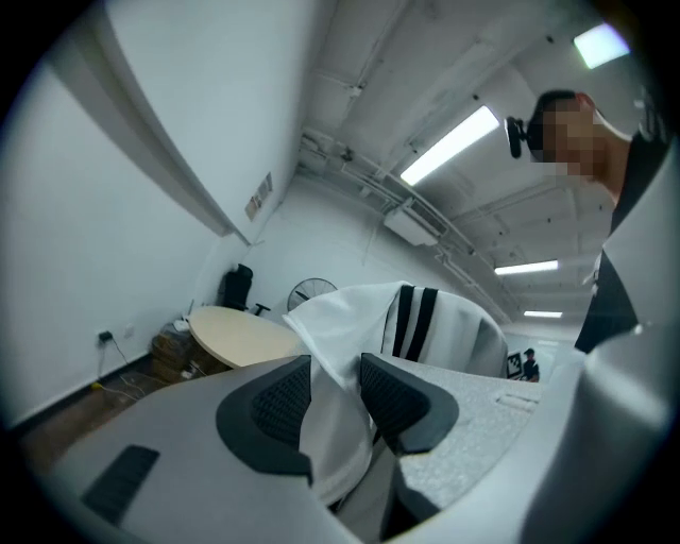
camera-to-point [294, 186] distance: 253 centimetres.
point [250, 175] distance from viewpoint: 124 centimetres.
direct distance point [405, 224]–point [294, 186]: 203 centimetres.
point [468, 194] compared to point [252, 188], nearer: Point [252, 188].
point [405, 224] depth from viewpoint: 262 centimetres.
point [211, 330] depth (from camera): 72 centimetres.
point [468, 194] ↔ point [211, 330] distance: 348 centimetres.
